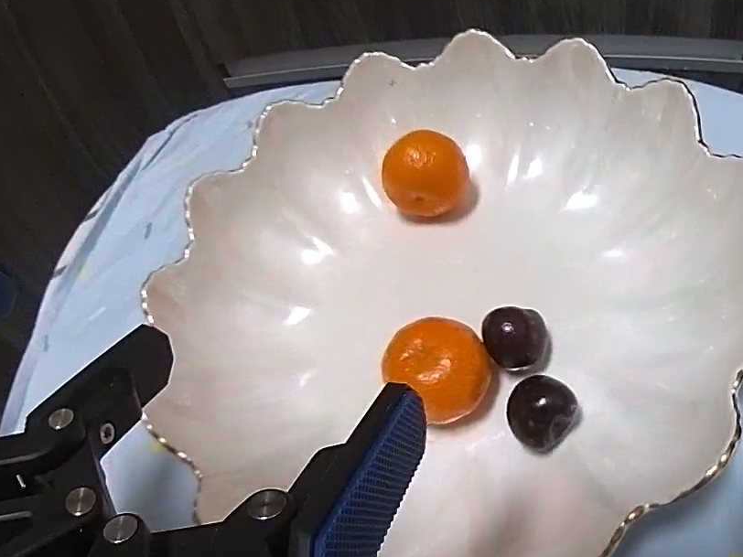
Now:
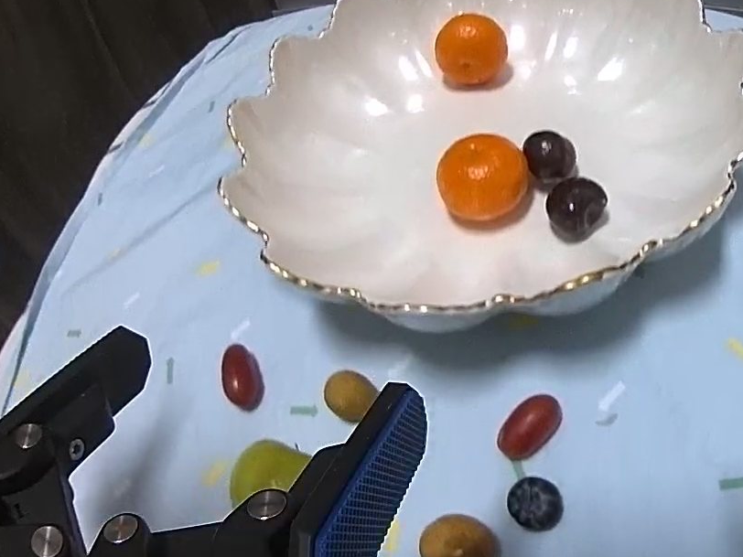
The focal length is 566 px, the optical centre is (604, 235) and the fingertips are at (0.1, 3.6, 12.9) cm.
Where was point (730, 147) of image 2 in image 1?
[735, 339]
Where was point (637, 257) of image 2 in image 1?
[621, 530]
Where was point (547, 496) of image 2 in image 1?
out of view
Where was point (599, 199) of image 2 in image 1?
[569, 406]
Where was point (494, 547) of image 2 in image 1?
out of view
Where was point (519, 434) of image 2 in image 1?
out of view
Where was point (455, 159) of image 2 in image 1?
[401, 358]
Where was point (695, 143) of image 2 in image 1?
[688, 308]
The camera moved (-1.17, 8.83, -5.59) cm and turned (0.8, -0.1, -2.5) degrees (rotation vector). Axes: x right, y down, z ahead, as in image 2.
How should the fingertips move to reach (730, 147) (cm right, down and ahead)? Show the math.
Match in image 1: (735, 339)
Lens distortion: small
Without the rotation = (735, 339) rotated by (-0.8, 0.1, 2.5) degrees = (732, 353)
Disparity in y = 353 - 147 = 206 px
Pixels from centre = 353 - 235 = 118 px
Depth = (focal length * move down - pixels from centre * move ahead) / disparity = (566 * 8.83 - 118 * (-5.59)) / 206 = (4997.78 - (-659.62)) / 206 = 5657.4 / 206 = 27.5 cm
Right of the camera: about 6.3 cm
Down from the camera: about -4.4 cm
From the fingertips = (right, down, depth) - fingertips = (6.3, -4.4, 27.5) - (0.1, 3.6, 12.9) = (6.2, -8.0, 14.6) cm
Would closing now pinch that exact spot? no
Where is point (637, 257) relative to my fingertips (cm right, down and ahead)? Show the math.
Match in image 1: (621, 530)
Lens distortion: too large to triangulate
Depth: about 21.3 cm
Right of the camera = (x - centre x) * depth / focal length = (637 - 604) * 21.3 / 566 = 1.2 cm
Down from the camera = (y - centre y) * depth / focal length = (257 - 235) * 21.3 / 566 = 0.8 cm
From the fingertips = (right, down, depth) - fingertips = (1.2, 0.8, 21.3) - (0.1, 3.6, 12.9) = (1.1, -2.8, 8.4) cm
Would closing now pinch that exact spot? no
